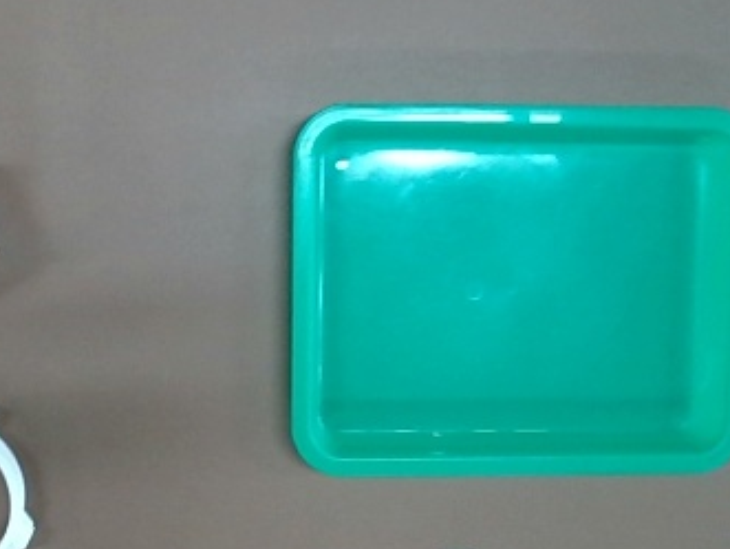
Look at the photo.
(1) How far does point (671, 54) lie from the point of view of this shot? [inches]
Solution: 25.8 inches
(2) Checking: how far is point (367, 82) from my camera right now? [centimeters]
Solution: 61.9 centimeters
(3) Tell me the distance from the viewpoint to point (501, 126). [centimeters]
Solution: 62.0 centimeters
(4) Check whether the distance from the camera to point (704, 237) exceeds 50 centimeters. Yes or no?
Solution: yes
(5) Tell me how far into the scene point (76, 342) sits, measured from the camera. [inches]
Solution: 23.6 inches
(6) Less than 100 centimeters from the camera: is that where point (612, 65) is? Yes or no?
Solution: yes
